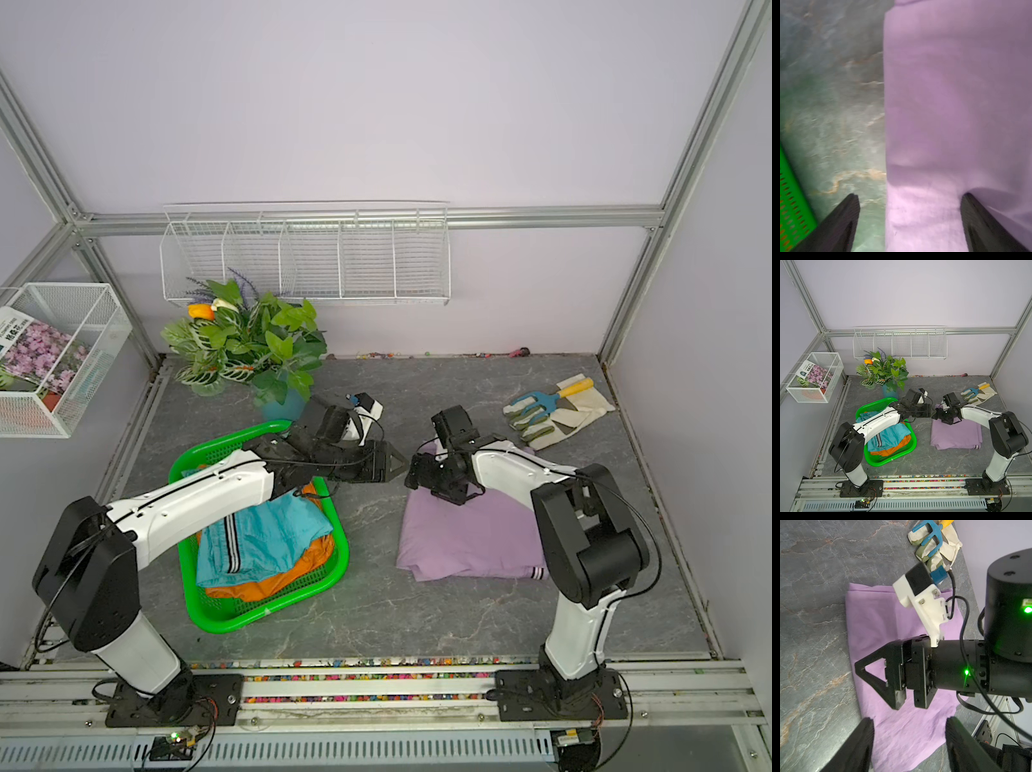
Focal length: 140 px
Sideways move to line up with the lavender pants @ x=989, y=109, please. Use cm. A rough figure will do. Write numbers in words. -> Right: five centimetres
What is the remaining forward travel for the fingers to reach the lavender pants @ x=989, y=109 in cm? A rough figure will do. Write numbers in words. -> Two centimetres
